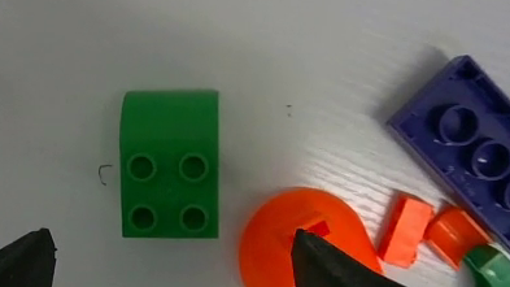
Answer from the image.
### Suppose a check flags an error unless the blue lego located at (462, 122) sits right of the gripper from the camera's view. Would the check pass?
yes

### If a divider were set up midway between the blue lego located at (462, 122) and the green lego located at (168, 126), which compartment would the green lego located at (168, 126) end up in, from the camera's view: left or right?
left

